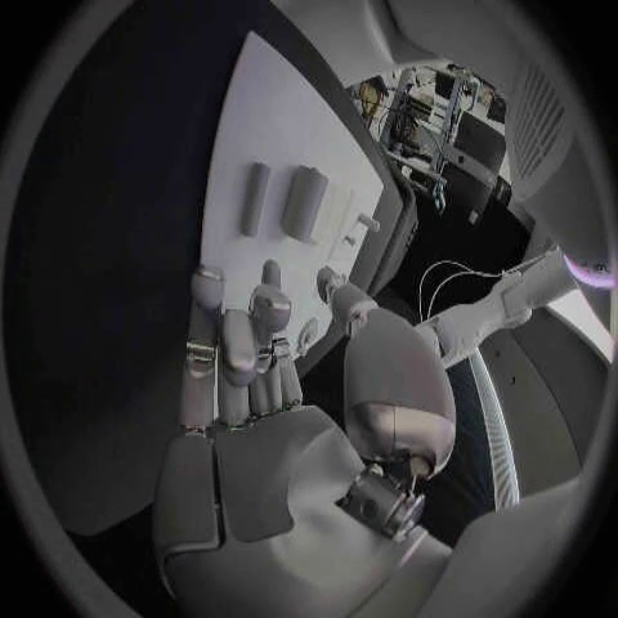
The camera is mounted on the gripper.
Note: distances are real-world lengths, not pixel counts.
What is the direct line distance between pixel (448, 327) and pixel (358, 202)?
30.8 centimeters.
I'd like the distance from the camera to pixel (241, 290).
18.3 centimeters.
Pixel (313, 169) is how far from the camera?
14.5 centimeters.
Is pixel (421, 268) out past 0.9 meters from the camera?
Yes.
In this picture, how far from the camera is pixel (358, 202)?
28.5 centimeters.
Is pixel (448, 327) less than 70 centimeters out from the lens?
Yes.
